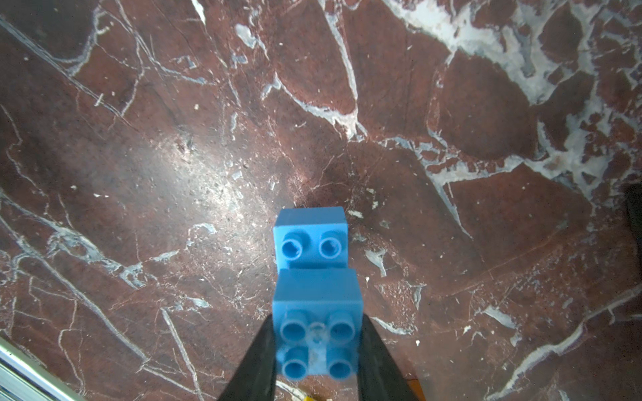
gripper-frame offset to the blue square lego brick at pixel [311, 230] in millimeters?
3 mm to the left, 34 mm up and 17 mm forward, gripper frame.

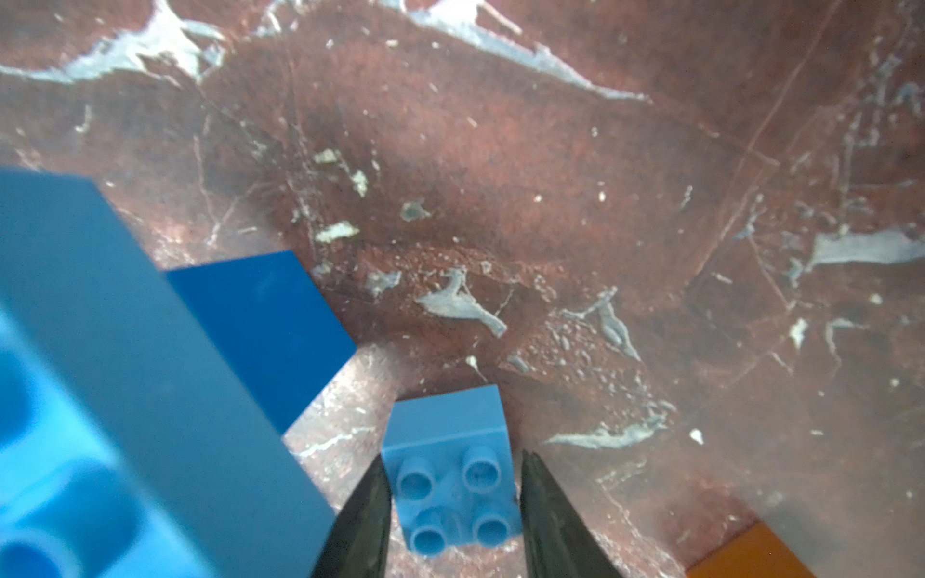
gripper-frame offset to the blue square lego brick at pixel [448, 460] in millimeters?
2 mm to the left, 17 mm up and 10 mm back, gripper frame.

